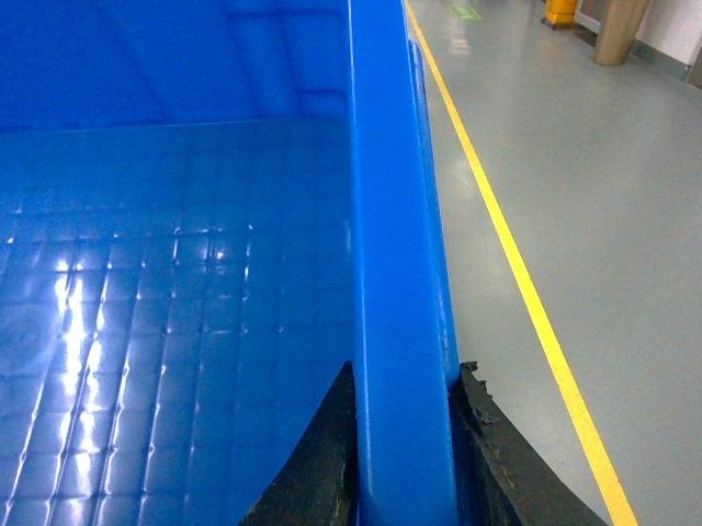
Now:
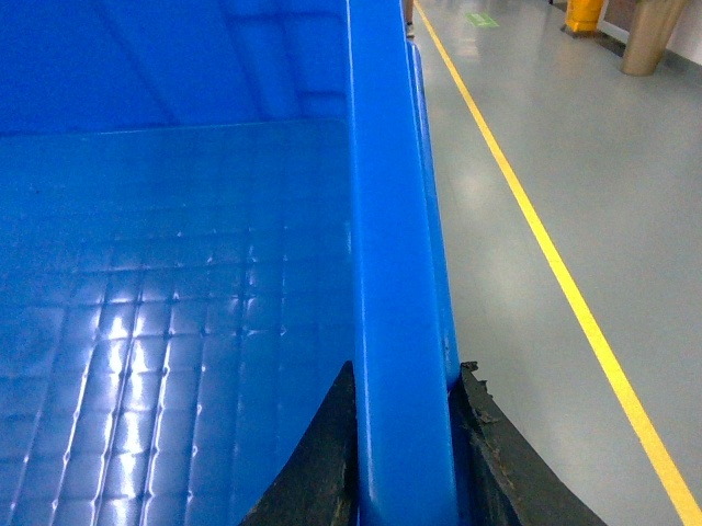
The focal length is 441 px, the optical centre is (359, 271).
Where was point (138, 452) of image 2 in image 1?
out of view
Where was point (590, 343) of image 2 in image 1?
[523, 306]
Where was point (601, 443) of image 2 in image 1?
[518, 390]
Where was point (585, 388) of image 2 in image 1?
[510, 344]
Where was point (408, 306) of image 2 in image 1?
moved
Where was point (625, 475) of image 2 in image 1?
[535, 417]
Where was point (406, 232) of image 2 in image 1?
moved
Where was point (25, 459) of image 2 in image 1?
out of view
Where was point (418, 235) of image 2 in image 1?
moved
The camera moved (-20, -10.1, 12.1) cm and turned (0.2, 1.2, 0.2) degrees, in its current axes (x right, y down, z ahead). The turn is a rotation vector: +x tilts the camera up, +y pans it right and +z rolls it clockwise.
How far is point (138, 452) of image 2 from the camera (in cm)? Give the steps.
Same point in image 1: out of view, so can't triangulate
Depth ≈ 22.1 cm
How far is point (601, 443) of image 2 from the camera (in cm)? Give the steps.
Same point in image 1: (518, 390)
Lens distortion: small
With the camera's turn undone = (518, 390) rotated by (-0.2, -1.2, -0.2) degrees = (508, 390)
Parallax in x = 508 - 601 = -93 px
Pixels from centre = 508 - 359 = 149 px
Depth = (focal length * move right - pixels from centre * move ahead) / parallax = (441 * (-20) - 149 * 12.1) / (-93) = (-8820 - 1802.9) / (-93) = -10622.9 / (-93) = 114.2 cm
